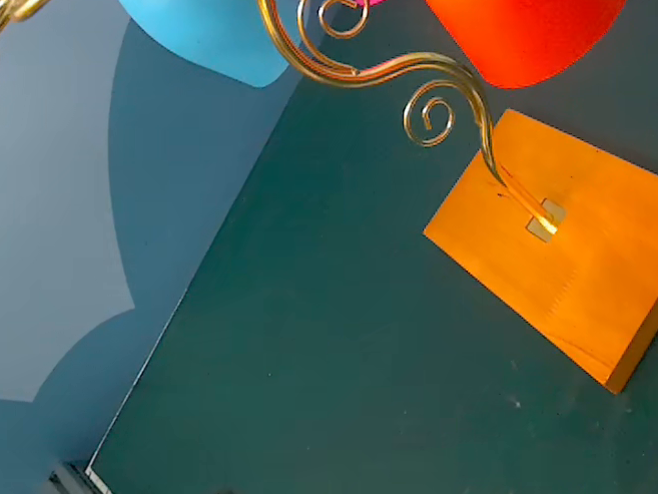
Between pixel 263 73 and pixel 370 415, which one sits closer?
pixel 263 73

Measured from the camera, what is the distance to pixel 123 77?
0.853 metres

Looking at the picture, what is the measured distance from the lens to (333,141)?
0.767 meters

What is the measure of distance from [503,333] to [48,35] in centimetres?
60.5

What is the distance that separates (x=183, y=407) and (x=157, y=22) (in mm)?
430

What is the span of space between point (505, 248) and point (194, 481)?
35.9cm

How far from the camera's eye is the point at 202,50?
41.6 cm

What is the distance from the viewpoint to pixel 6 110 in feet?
2.633

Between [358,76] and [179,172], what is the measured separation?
1.863ft

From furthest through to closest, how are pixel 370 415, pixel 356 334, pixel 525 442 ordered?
pixel 356 334 > pixel 370 415 > pixel 525 442

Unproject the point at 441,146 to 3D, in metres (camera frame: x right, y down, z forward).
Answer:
(0.105, -0.087, 0.612)

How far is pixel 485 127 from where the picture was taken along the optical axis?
1.308 ft

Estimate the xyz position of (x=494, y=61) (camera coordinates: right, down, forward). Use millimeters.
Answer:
(72, -75, 279)

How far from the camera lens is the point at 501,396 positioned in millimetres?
445

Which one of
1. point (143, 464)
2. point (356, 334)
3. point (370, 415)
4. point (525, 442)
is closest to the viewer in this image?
point (525, 442)

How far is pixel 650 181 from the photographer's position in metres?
0.394

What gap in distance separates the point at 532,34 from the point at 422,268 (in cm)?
31.3

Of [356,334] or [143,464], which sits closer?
[356,334]

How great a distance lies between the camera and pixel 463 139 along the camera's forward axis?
592mm

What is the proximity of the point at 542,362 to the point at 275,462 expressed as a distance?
0.255 metres

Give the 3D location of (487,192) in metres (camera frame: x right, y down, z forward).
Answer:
(0.124, -0.040, 0.510)

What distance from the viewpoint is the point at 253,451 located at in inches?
24.64
